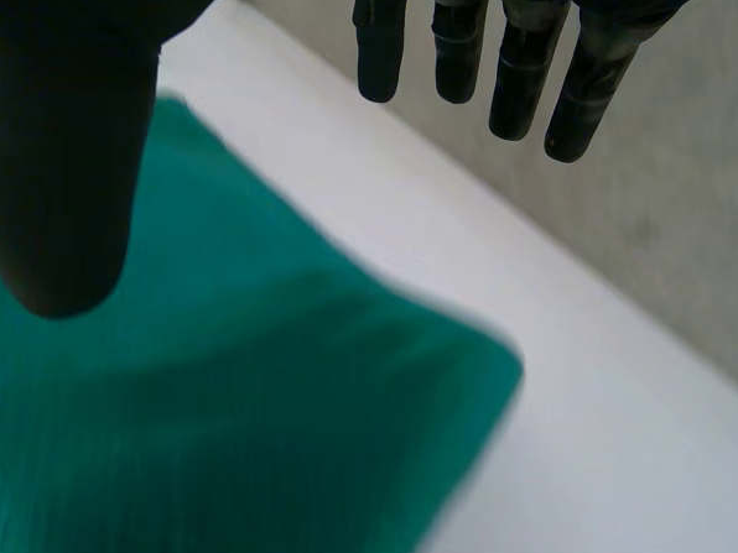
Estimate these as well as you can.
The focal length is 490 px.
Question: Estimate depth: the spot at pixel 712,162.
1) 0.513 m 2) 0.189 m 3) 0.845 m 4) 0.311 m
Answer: 1

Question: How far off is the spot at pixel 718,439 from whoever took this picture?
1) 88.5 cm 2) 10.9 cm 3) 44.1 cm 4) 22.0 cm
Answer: 3

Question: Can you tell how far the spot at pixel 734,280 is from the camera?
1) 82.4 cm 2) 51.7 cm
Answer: 2

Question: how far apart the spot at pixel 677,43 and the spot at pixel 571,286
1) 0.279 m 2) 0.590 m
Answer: 1

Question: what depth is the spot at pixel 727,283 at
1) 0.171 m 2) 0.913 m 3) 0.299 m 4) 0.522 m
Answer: 4

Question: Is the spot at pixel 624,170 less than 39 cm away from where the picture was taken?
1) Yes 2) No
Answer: 2

